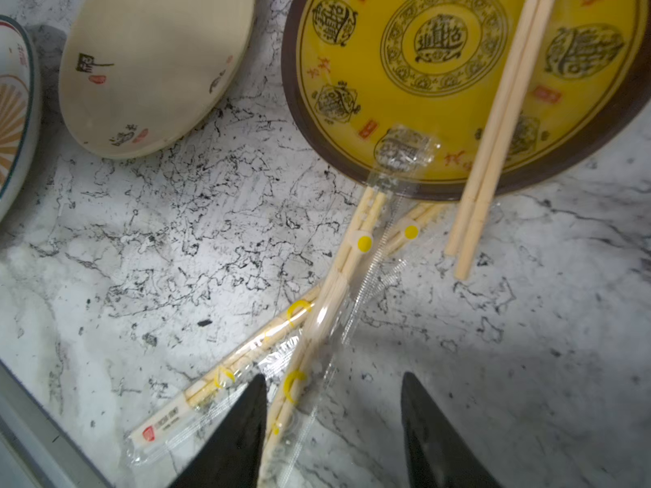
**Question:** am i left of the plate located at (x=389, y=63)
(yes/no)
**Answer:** Yes.

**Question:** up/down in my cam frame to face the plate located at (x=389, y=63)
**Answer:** up

